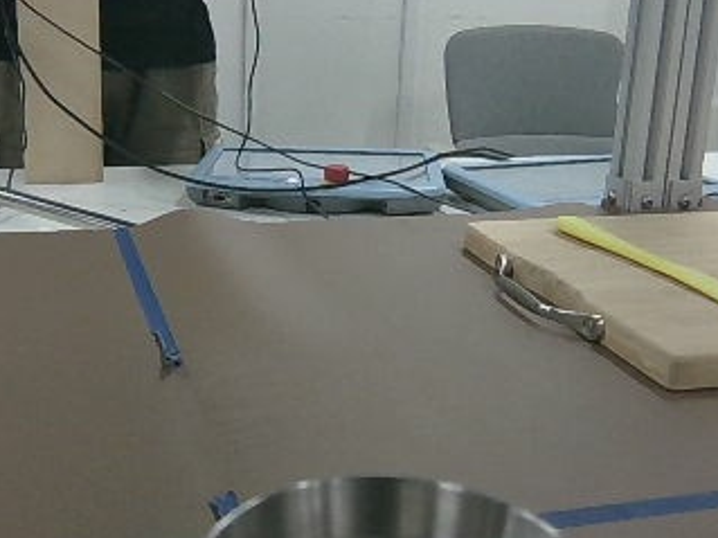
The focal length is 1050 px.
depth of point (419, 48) Roughly 274 cm from the viewpoint.
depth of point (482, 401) Roughly 46 cm from the viewpoint.
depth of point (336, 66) Roughly 269 cm from the viewpoint.
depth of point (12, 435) Roughly 41 cm from the viewpoint.
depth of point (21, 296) Roughly 56 cm from the viewpoint.
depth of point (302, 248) Roughly 67 cm from the viewpoint.
